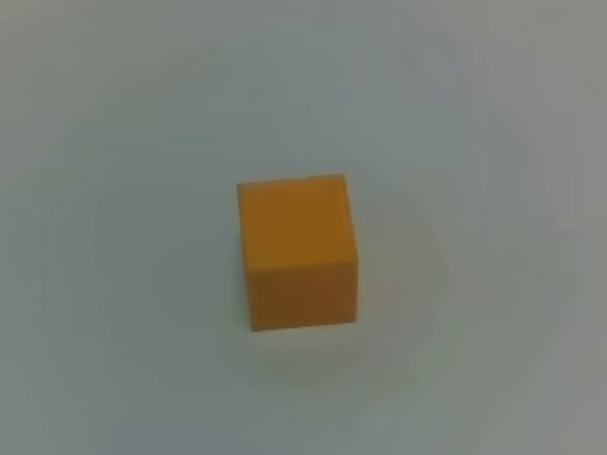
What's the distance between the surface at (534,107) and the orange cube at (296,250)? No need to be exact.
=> 155 millimetres
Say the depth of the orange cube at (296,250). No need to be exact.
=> 384 millimetres
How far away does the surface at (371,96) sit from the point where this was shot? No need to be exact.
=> 489 millimetres
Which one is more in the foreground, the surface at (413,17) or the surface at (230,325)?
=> The surface at (230,325)
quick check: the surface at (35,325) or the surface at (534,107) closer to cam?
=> The surface at (35,325)
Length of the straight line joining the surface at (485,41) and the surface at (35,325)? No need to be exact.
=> 235 millimetres
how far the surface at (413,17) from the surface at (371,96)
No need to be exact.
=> 51 millimetres
